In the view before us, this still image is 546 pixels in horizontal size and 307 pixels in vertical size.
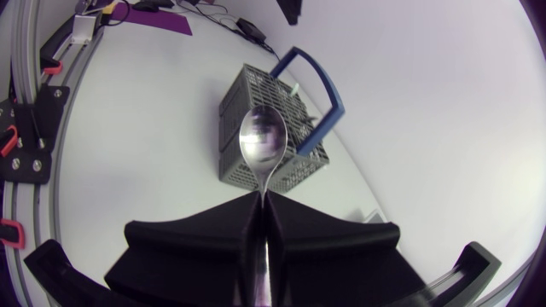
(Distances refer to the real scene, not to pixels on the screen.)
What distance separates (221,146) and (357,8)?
92.0cm

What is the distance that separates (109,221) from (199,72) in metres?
0.434

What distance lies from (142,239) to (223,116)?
36.8 centimetres

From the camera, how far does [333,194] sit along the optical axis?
495 millimetres

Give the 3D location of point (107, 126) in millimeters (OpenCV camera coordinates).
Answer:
(-249, -27, 232)

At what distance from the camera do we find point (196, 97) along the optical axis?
41.1 cm

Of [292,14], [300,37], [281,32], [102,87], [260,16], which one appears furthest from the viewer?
[260,16]

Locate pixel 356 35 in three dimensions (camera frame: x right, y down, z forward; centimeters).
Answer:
(42.1, -50.2, 72.5)

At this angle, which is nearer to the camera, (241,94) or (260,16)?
(241,94)

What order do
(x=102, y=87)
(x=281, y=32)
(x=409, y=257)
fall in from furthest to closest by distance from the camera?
(x=281, y=32), (x=409, y=257), (x=102, y=87)

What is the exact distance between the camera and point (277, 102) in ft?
1.110

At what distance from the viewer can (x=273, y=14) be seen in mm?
1106

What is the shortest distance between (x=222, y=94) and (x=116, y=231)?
400 millimetres

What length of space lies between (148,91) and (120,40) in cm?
24.0

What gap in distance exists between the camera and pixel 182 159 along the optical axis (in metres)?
0.291

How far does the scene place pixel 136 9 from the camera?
505 millimetres

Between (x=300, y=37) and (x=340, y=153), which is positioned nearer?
(x=340, y=153)

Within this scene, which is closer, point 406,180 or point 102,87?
point 102,87

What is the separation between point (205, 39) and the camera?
25.89 inches

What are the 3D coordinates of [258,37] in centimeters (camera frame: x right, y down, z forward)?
(-3.8, -64.4, 105.7)

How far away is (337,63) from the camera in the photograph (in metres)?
0.808

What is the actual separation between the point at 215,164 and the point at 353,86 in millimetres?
699

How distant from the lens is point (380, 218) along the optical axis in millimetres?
463
